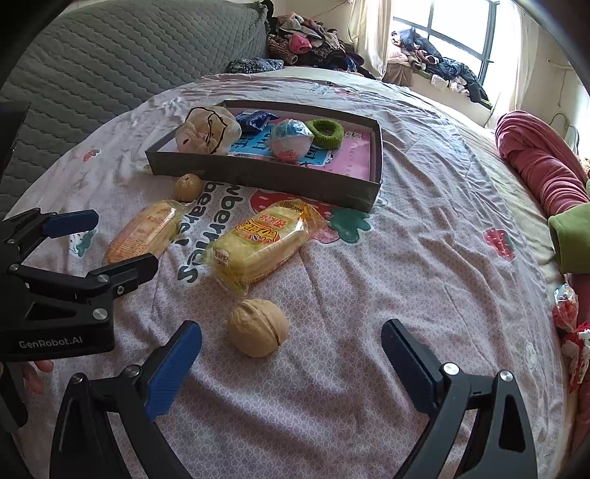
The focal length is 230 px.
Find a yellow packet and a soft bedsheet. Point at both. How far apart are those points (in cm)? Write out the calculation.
Yellow packet: at (246, 253), depth ~ 13.6 cm
Soft bedsheet: at (322, 408), depth ~ 10.3 cm
Gap in the image plane ~ 9.6 cm
Depth gap = 13.6 - 10.3 = 3.3 cm
Straight-line distance = sqrt(gap in the image plane**2 + depth gap**2) = sqrt(9.6**2 + 3.3**2) = 10.2 cm
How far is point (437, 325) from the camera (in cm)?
13.5
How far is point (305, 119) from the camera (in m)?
0.360
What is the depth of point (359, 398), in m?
0.107
